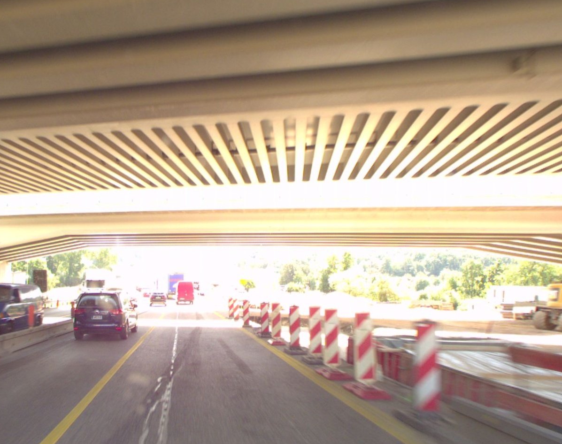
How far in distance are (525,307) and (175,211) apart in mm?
22722

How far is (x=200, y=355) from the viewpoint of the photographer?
35.9 feet

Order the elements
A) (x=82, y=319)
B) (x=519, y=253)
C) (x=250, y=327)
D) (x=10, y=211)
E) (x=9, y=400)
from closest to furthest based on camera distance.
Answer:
1. (x=9, y=400)
2. (x=82, y=319)
3. (x=250, y=327)
4. (x=10, y=211)
5. (x=519, y=253)

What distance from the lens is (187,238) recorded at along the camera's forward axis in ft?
112

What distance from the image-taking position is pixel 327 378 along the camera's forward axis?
8.26m

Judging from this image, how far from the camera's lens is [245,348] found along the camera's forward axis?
12.4 m

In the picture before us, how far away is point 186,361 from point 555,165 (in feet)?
62.7

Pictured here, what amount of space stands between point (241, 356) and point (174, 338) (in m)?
5.04

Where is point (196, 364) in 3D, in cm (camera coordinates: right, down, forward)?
(-183, 301, 941)

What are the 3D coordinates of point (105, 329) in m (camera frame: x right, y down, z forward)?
(-5.33, 3.15, 12.83)

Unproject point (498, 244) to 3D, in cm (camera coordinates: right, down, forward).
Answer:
(1511, 190, 3766)

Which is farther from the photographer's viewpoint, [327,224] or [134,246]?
[134,246]

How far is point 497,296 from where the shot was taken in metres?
84.7

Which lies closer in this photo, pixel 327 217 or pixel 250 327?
pixel 250 327

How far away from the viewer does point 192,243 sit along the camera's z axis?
37.9 m

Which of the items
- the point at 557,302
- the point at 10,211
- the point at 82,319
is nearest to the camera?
the point at 82,319

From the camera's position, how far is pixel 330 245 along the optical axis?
1563 inches

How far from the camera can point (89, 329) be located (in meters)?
12.7

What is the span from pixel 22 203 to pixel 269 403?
1229 inches

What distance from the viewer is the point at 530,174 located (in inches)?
934

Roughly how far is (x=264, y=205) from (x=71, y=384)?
2272 cm

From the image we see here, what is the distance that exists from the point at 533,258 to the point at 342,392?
1438 inches

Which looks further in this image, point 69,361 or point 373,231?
point 373,231
